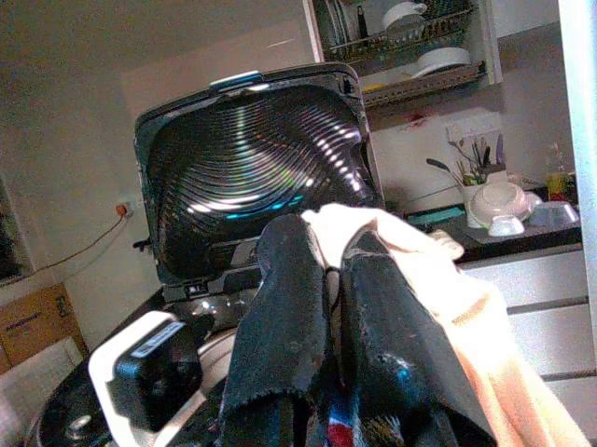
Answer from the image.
Kindly provide the distance between the fabric near (414, 257) and pixel (505, 245). Tell me briefly. (Use "not visible" if it's out of view.) Answer: The direct distance between the fabric near (414, 257) and pixel (505, 245) works out to 1055 mm.
Say which is nearer to the lens: pixel (512, 206) or pixel (192, 210). Tell me briefly. Answer: Looking at pixel (512, 206) and pixel (192, 210), the camera sits closer to pixel (192, 210).
